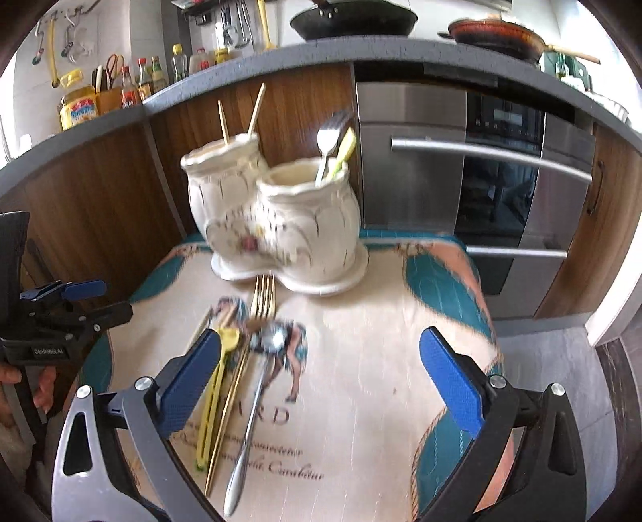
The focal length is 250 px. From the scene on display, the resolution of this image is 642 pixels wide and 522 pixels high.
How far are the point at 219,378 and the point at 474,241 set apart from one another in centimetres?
54.6

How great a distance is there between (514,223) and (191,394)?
614 mm

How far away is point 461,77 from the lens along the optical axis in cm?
34.4

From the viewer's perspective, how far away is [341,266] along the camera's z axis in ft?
0.743

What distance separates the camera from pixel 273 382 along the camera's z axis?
0.583ft

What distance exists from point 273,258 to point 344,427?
0.522ft

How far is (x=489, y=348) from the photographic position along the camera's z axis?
6.53 inches

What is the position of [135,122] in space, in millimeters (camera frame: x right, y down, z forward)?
(-397, -307, 362)

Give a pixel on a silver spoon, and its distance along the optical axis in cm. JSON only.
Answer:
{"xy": [257, 394], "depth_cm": 17.0}

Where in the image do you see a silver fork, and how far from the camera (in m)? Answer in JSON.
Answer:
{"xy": [327, 148], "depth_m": 0.218}

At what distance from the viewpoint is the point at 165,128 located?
0.421 meters

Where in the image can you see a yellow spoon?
[216, 381]

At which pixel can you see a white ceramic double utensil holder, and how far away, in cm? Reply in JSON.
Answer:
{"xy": [280, 224], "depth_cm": 19.2}

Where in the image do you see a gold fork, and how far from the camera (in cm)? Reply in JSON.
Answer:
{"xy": [261, 301], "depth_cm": 25.1}

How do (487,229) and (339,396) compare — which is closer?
(339,396)

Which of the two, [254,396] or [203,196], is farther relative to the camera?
[203,196]

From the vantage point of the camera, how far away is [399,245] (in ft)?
0.958

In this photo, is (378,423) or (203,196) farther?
(203,196)

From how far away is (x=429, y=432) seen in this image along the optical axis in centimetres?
12.5

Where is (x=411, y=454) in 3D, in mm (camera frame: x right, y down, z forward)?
(60, 123, 115)

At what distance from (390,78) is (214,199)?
14.45 inches

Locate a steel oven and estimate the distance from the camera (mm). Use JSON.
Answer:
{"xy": [481, 180], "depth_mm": 388}

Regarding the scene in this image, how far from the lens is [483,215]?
43.2cm
